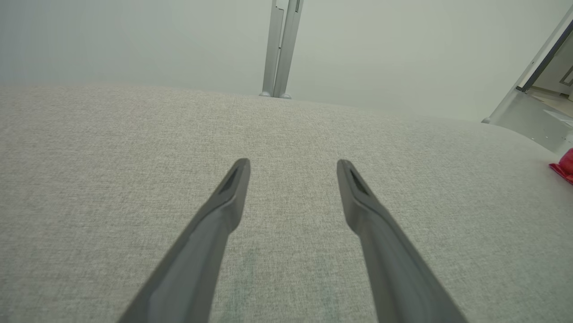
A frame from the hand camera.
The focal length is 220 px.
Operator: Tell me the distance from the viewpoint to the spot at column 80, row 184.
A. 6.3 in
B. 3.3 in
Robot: A
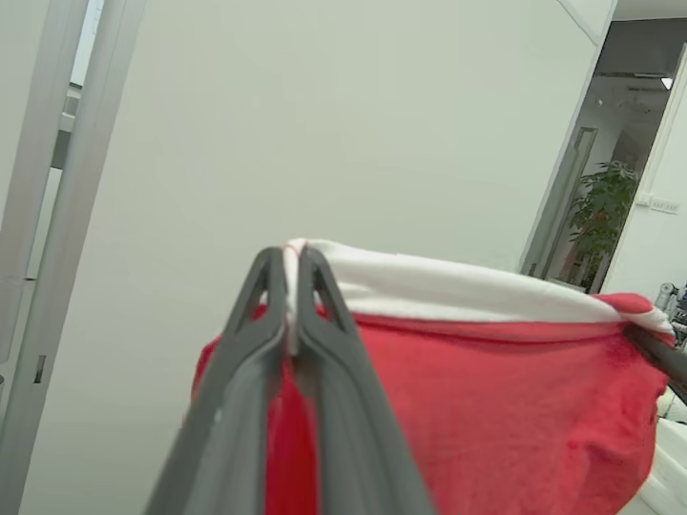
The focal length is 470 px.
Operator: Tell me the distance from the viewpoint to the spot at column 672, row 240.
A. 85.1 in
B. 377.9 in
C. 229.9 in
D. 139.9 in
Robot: D
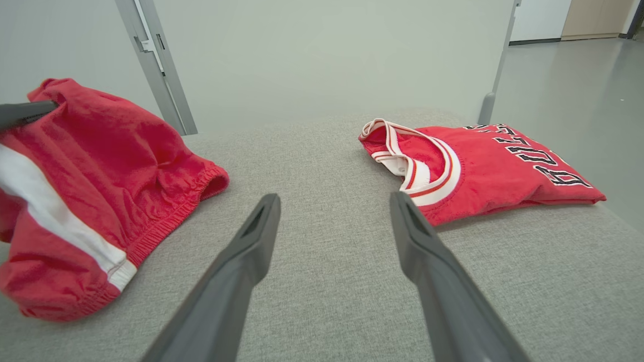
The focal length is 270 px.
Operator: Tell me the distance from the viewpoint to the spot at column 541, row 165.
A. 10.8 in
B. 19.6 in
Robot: A
